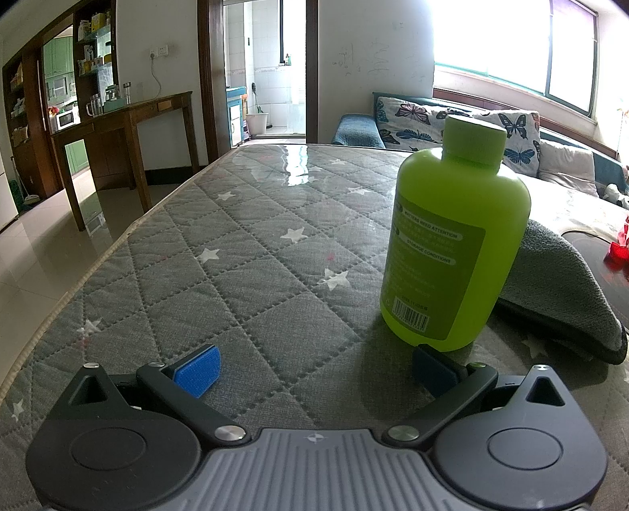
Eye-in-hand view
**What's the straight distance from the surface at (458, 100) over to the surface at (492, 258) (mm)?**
2225 millimeters.

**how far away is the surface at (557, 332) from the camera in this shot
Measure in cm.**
13.7 centimeters.

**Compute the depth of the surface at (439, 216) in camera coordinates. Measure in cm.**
11.0 centimeters.

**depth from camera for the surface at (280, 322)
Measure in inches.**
6.9 inches.

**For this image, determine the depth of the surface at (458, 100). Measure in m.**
1.770 meters.

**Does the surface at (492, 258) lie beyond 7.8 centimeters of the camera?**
Yes.

